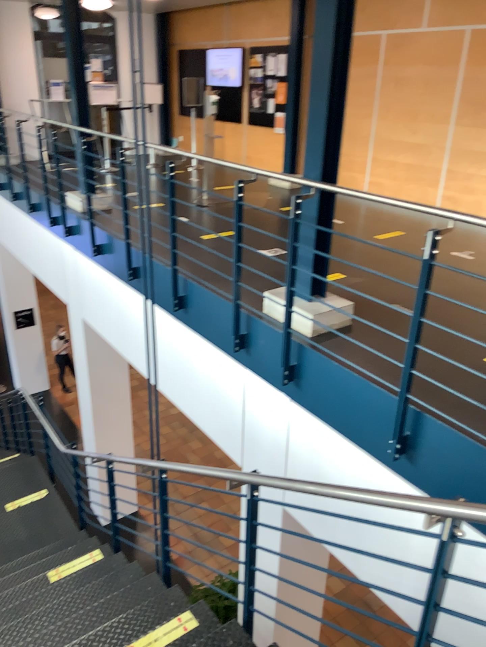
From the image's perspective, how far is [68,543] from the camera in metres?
4.51

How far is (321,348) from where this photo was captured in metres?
3.24

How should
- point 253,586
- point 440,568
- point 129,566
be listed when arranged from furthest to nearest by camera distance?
1. point 129,566
2. point 253,586
3. point 440,568

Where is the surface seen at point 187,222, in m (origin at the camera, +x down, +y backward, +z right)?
(-0.69, -3.92, -0.40)

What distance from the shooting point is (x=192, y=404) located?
4664 millimetres

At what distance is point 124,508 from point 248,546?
165 centimetres

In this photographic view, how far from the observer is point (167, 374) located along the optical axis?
4699 mm

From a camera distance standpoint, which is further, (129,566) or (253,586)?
(129,566)

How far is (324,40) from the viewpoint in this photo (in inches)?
121

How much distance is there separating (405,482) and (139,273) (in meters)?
1.81

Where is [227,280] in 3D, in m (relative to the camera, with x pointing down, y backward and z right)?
(-0.24, -3.64, -0.10)

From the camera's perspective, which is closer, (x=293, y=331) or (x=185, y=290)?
(x=293, y=331)

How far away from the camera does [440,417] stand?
2.55 meters

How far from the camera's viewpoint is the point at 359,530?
10.1 ft

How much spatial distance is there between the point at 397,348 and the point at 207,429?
1.99m

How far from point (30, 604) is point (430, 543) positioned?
104 inches

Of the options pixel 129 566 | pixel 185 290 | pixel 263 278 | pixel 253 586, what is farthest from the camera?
pixel 185 290

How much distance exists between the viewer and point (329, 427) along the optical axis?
3.22 m

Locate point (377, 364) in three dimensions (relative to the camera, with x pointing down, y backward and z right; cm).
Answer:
(27, -308, 78)

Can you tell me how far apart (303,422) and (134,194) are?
1.77 meters

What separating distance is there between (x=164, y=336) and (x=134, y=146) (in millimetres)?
2302

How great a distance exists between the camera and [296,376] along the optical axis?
11.0 feet
